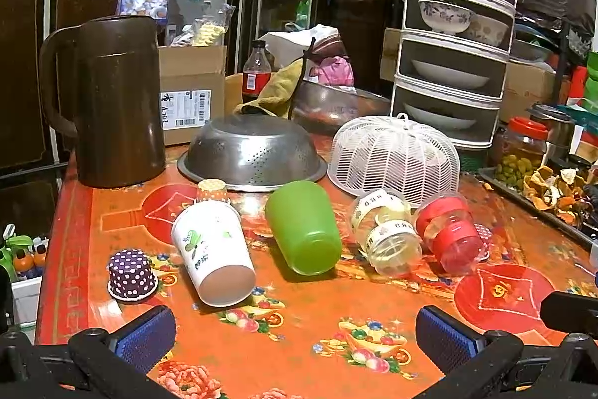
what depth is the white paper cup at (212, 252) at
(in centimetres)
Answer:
30.1 cm
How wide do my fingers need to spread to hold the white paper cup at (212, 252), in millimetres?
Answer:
57 mm
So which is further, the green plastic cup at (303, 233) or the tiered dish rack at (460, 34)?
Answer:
the tiered dish rack
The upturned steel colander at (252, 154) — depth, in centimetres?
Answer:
55.1 cm
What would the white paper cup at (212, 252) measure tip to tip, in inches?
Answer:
4.0 in
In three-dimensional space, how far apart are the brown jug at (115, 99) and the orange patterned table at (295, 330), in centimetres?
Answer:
40.6 cm
